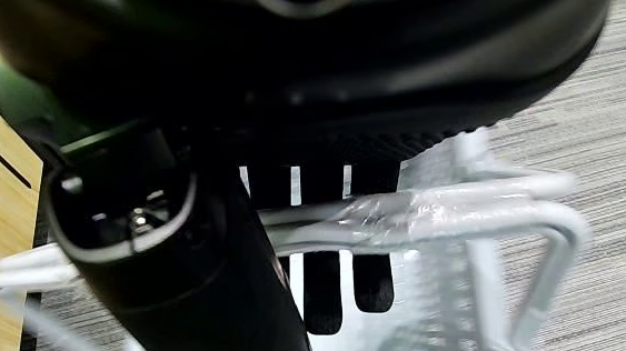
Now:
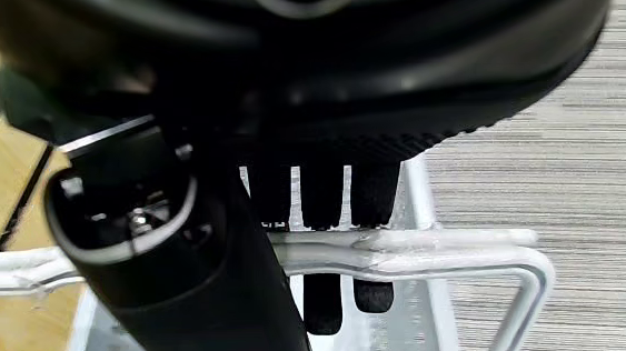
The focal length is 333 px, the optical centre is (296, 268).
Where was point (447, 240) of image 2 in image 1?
moved
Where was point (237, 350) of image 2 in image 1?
on the gripper
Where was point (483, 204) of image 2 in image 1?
hidden
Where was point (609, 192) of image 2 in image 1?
hidden
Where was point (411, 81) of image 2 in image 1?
on the gripper
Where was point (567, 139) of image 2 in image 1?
hidden
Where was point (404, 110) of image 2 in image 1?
on the gripper
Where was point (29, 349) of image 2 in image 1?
out of view
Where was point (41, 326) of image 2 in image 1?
out of view
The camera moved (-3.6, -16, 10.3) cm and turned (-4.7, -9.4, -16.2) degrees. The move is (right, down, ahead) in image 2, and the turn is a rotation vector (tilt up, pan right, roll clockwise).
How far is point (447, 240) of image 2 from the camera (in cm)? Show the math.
Match in image 1: it moved, so can't triangulate
Depth by eye ≈ 9.3 cm
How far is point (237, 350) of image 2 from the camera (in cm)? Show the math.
Match in image 1: it moves with the camera, so can't triangulate
Depth by eye ≈ 7.8 cm
